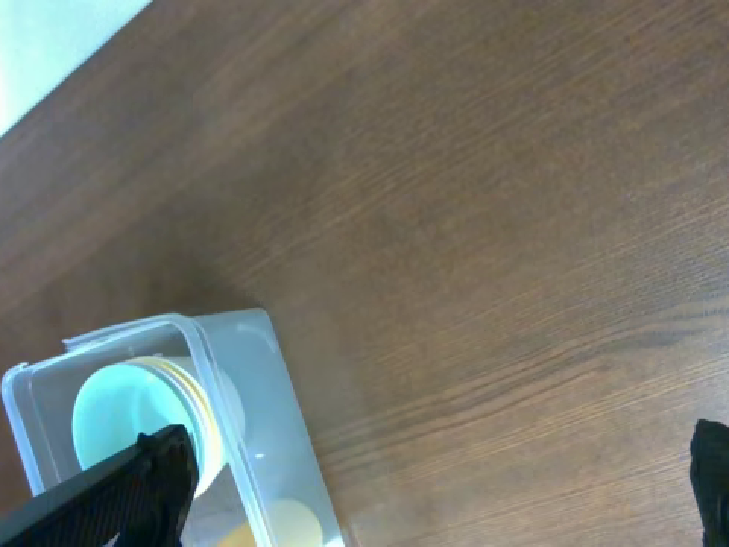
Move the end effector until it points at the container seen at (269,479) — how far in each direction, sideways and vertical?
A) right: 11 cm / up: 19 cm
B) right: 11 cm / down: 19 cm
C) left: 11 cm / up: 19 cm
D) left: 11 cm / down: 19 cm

D

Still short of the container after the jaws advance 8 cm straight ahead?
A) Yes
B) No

A

